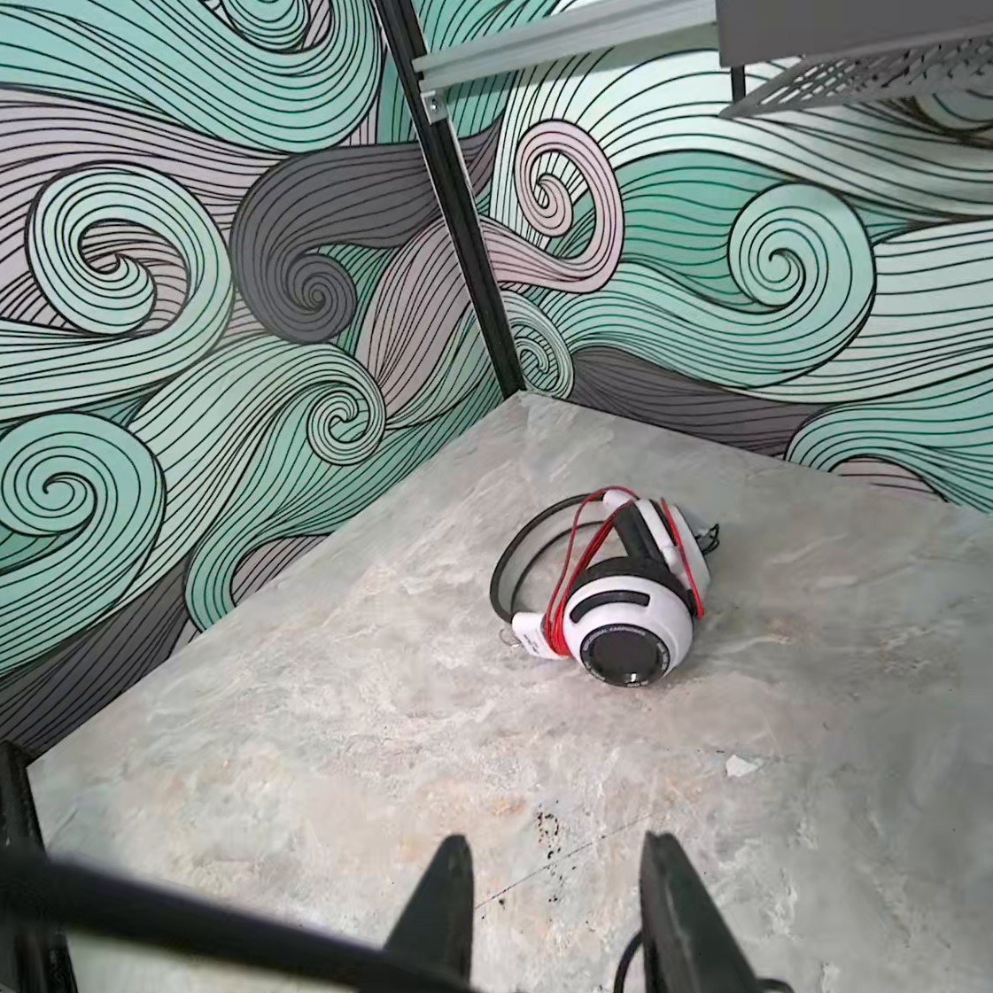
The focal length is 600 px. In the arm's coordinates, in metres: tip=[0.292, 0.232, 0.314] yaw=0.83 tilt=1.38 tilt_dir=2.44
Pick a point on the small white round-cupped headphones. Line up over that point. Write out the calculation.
Small white round-cupped headphones: at (622, 614)
Where the gripper would land: below the picture
Offset right in the picture ≈ 0.006 m
Offset up in the picture ≈ 0.256 m
Picture right, in the arm's axes = (cos(yaw), sin(yaw)) = (cos(0.83), sin(0.83)) = (0.675, 0.738)
Picture up, in the arm's axes = (-sin(yaw), cos(yaw)) = (-0.738, 0.675)
Move = offset right × picture right + offset up × picture up = 0.006 × (0.675, 0.738) + 0.256 × (-0.738, 0.675) = (-0.185, 0.177) m
New position = tip + move = (0.292, 0.232) + (-0.185, 0.177) = (0.107, 0.409) m
Distance to move = √((-0.185)² + 0.177²) = 0.256 m
Lined up before the move (within 0.02 m)? 0.256 ≥ 0.02, so no
